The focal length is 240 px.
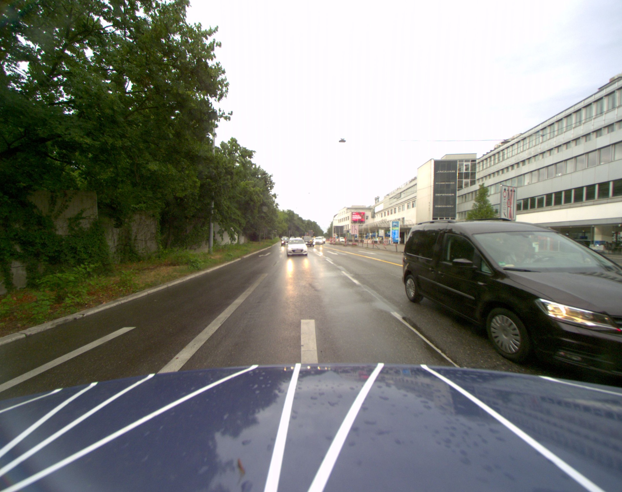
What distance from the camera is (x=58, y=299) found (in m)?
5.56

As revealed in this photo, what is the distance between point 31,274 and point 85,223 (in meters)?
2.12

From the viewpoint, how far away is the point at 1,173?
18.6ft

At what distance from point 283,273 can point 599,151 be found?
116 feet

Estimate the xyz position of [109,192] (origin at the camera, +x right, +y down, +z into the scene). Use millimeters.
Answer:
(-8639, -2269, 9961)

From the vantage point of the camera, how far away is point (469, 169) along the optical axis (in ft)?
191

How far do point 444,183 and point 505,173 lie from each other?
15.4m

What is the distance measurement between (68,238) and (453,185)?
62.2m

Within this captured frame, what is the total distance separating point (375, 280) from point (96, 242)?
10.2 metres

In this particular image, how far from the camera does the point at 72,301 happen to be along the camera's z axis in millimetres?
5914

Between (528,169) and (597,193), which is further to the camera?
(528,169)

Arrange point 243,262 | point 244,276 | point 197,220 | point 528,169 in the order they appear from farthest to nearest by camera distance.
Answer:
point 528,169, point 197,220, point 243,262, point 244,276

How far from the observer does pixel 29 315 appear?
462 centimetres

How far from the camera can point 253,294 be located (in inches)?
291

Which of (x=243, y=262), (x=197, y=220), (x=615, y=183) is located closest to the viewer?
(x=243, y=262)

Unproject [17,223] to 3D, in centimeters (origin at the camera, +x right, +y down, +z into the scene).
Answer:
(-861, -65, 671)

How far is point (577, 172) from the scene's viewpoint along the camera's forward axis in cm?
2798

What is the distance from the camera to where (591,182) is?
26.5 metres

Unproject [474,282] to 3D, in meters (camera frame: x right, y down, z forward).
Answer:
(2.30, 0.51, 3.60)

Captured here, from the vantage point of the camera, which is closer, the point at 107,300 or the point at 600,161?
the point at 107,300

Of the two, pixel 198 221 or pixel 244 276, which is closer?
pixel 244 276

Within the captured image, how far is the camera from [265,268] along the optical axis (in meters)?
13.4

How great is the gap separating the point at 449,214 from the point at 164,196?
58.7 metres
